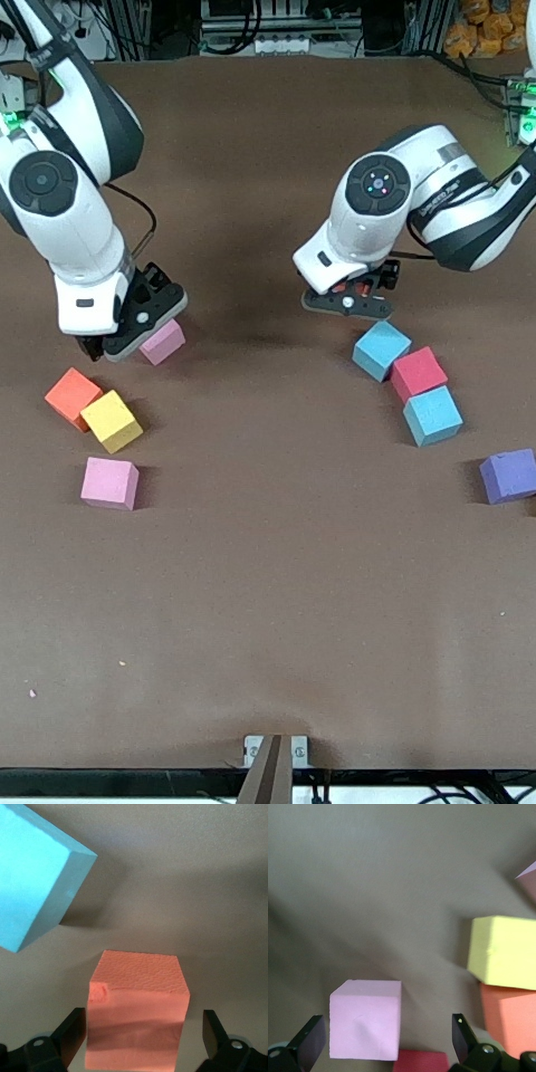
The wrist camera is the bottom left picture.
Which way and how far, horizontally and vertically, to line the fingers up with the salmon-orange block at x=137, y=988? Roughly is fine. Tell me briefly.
Correction is 0 cm to the left and 4 cm up.
